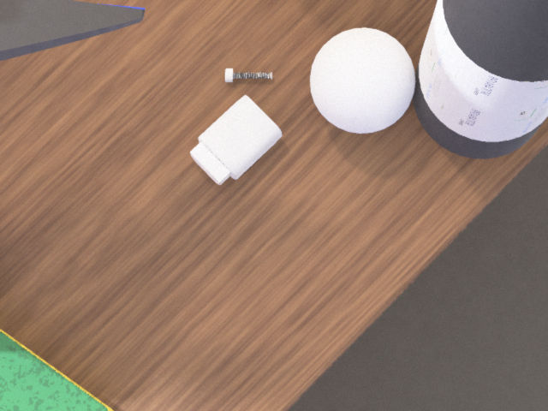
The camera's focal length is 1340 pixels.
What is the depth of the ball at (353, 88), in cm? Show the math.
Real size ~ 5.5 cm
Opposite edges: (325, 117), (399, 43)
Apparent size = sqrt((399 - 325)**2 + (117 - 43)**2) = 105 px
Distance = focal length * real size / apparent size = 1340 * 5.5 / 105 = 70.2 cm
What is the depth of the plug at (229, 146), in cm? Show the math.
Real size ~ 4.5 cm
Opposite edges: (205, 170), (264, 113)
Apparent size = sqrt((264 - 205)**2 + (170 - 113)**2) = 82 px
Distance = focal length * real size / apparent size = 1340 * 4.5 / 82 = 73.5 cm
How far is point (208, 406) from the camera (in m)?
0.721
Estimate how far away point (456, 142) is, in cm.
72.5
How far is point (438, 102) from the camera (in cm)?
68.8
